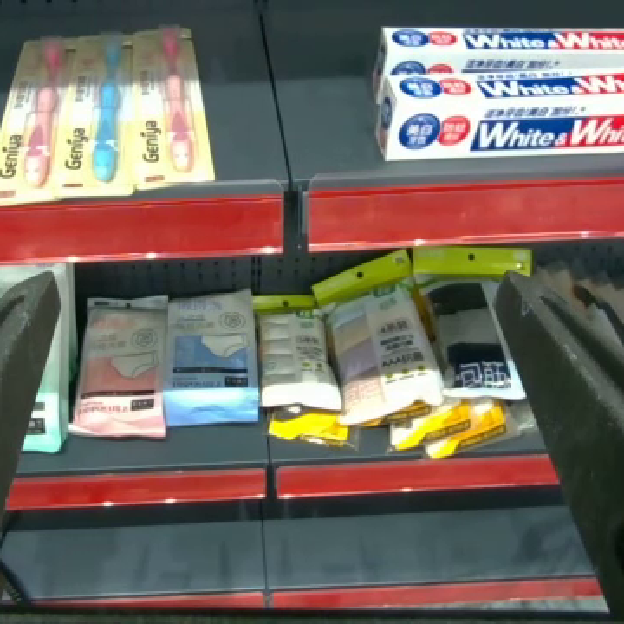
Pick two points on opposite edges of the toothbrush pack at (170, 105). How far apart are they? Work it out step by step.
Physical size ≈ 4.9 cm
Endpoints: (136, 110), (201, 102)
Apparent size = √((201 - 136)² + (110 - 102)²) = 65 px
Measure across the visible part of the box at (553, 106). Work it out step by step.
Physical size ≈ 5.1 cm
Endpoints: (553, 71), (555, 152)
Apparent size = √((555 - 553)² + (152 - 71)²) = 81 px
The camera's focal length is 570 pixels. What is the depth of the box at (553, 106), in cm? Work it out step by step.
Depth = focal length · physical size / apparent size = 570 · 5.1 / 81 = 35.9 cm
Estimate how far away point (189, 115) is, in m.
0.42
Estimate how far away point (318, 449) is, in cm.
68.9
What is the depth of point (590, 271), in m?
0.87
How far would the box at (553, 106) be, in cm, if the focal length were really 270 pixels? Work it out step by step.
Depth = focal length · physical size / apparent size = 270 · 5.1 / 81 = 17.0 cm
